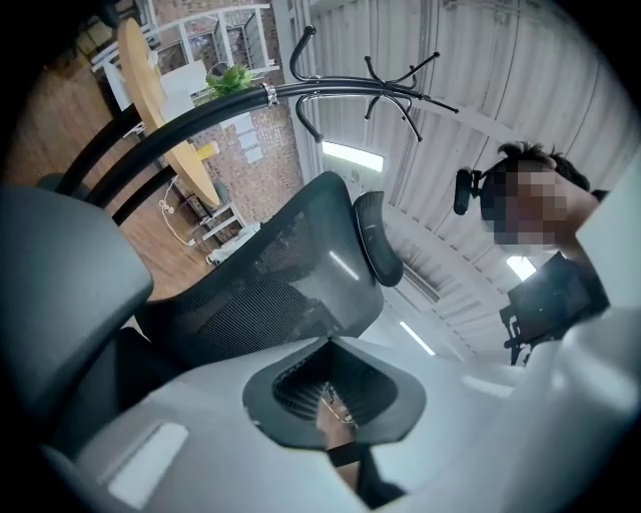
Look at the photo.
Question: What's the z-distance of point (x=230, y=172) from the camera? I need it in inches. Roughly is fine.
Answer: It's roughly 83 in from the lens.

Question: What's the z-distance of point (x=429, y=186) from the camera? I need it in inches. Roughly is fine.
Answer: It's roughly 65 in from the lens.

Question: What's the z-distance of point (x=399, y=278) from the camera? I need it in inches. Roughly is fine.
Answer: It's roughly 20 in from the lens.

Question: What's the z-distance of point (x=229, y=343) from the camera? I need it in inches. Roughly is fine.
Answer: It's roughly 8 in from the lens.

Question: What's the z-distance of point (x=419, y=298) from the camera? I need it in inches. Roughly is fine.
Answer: It's roughly 100 in from the lens.

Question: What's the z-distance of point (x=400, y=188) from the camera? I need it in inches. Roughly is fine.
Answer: It's roughly 81 in from the lens.

